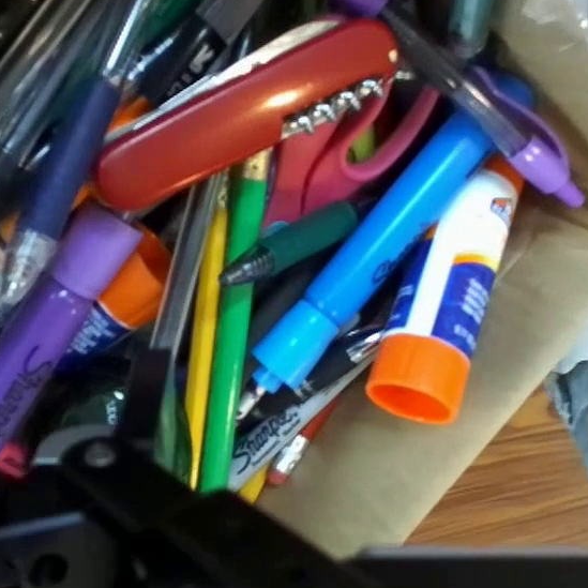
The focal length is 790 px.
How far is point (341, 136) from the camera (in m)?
0.23
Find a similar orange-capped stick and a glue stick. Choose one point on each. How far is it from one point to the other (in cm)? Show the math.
Similar orange-capped stick: at (132, 286), depth ≈ 21.1 cm
Glue stick: at (448, 286), depth ≈ 22.8 cm
Offset in the image plane ≈ 8.9 cm
Depth offset = 22.8 - 21.1 = 1.7 cm
Distance = sqrt(offset in the image plane^2 + depth offset^2) = sqrt(8.9^2 + 1.7^2) = 9.1 cm
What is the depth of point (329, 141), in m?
0.23
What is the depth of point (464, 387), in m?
0.25
